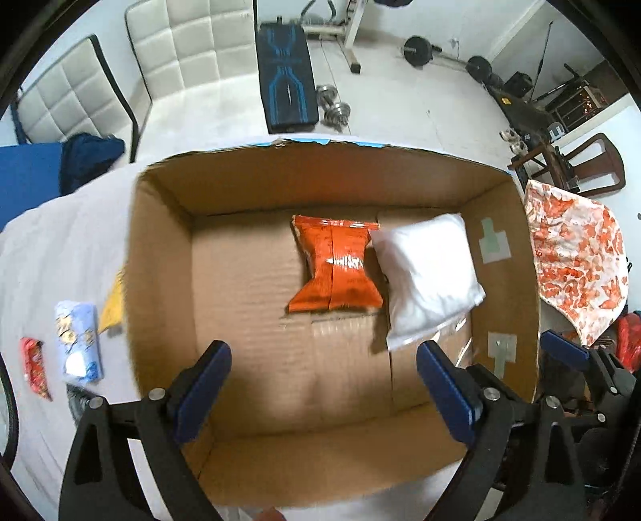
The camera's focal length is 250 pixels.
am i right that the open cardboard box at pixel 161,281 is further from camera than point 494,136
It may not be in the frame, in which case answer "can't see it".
No
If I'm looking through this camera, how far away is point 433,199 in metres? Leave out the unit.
0.250
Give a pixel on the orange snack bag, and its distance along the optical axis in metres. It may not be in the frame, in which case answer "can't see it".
333,271, 0.209 metres
